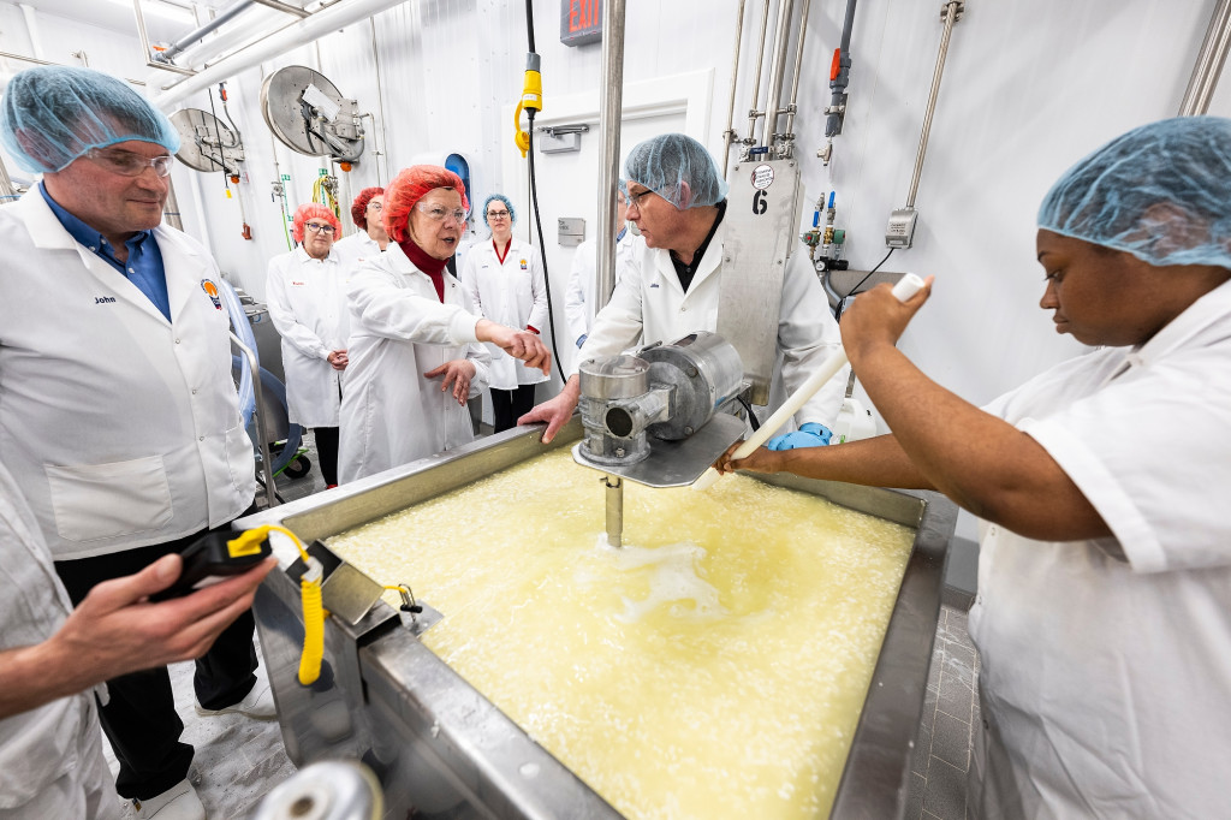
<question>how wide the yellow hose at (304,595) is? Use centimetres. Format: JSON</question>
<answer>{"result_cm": 2.8}</answer>
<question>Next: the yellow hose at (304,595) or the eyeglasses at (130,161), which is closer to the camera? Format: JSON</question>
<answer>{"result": "yellow hose"}</answer>
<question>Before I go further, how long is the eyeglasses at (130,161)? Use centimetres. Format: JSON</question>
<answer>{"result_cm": 17.2}</answer>
